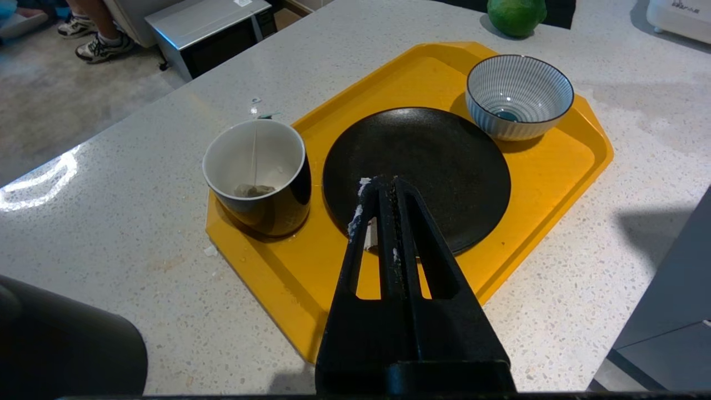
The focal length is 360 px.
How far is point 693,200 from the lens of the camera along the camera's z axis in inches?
15.25

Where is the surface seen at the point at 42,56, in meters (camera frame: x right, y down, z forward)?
(-1.742, -0.818, 2.003)

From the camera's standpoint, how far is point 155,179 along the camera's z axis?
0.43m

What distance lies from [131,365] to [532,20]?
64.2cm

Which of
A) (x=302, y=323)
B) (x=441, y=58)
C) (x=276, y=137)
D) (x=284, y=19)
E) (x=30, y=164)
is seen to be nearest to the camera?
(x=302, y=323)

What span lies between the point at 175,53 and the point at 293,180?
1.64 m

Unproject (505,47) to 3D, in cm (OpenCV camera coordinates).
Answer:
(22.7, -23.5, 54.4)

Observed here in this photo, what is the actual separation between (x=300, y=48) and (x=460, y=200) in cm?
35.6

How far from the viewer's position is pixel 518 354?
31.3 cm

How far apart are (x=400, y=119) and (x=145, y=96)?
178.5cm

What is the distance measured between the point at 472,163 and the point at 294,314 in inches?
9.99

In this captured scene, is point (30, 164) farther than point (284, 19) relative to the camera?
No

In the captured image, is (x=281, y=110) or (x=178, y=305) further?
(x=281, y=110)

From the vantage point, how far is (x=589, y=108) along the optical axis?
0.43m

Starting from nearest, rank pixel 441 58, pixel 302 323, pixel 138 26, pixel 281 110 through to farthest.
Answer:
pixel 302 323 < pixel 281 110 < pixel 441 58 < pixel 138 26

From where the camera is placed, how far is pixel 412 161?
16.49 inches

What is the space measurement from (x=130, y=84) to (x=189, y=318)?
193.6 cm

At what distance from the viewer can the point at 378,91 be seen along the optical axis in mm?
499

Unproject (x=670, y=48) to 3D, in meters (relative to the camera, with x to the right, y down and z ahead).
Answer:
(0.460, -0.227, 0.525)

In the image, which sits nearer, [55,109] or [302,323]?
[302,323]

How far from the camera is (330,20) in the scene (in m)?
0.60

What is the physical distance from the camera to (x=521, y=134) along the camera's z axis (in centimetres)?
39.3

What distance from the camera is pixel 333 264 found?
360 millimetres
